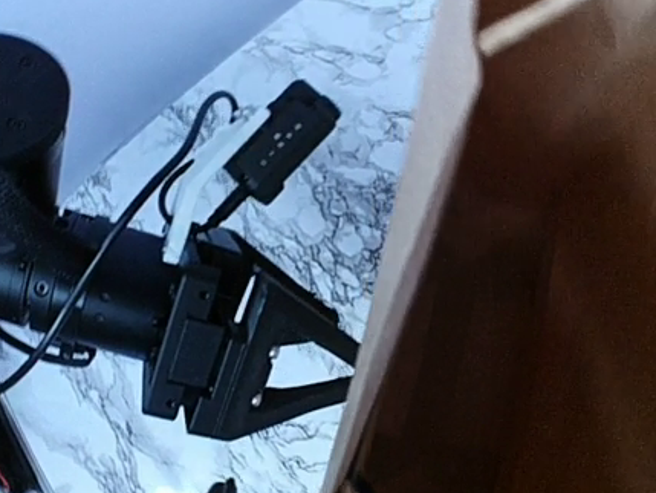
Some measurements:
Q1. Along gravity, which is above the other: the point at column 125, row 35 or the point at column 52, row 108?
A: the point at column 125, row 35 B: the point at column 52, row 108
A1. B: the point at column 52, row 108

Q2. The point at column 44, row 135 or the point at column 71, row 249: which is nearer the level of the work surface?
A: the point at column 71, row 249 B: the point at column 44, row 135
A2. A: the point at column 71, row 249

